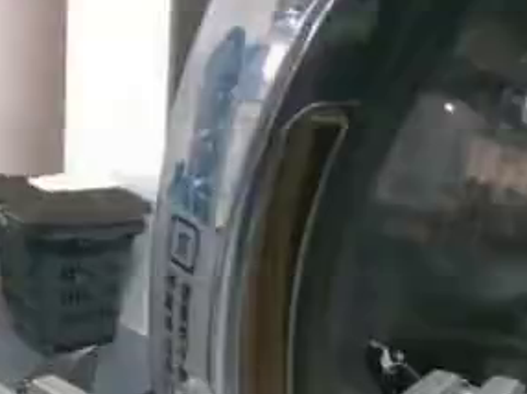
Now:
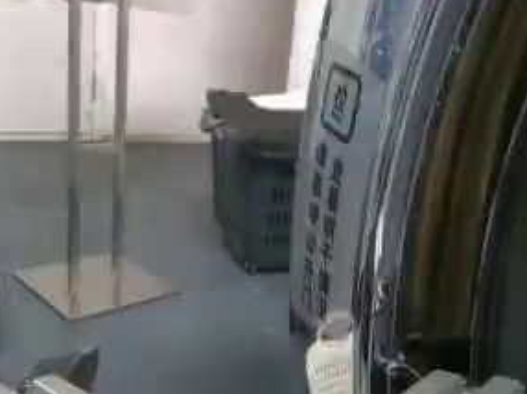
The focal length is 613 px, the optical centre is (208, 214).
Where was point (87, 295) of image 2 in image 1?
out of view
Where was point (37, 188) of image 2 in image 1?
out of view
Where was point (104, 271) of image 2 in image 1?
out of view
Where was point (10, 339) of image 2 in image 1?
out of view
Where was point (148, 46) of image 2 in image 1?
out of view
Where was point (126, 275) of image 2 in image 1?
out of view
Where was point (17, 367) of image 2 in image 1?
out of view
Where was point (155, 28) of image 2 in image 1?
out of view
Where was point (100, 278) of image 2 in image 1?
out of view
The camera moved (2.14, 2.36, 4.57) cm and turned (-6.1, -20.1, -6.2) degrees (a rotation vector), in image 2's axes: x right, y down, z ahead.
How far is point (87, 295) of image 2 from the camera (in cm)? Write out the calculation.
Match in image 1: out of view, so can't triangulate
Estimated depth ≈ 138.5 cm
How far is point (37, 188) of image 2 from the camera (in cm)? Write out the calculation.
Match in image 1: out of view, so can't triangulate
Estimated depth ≈ 218.6 cm
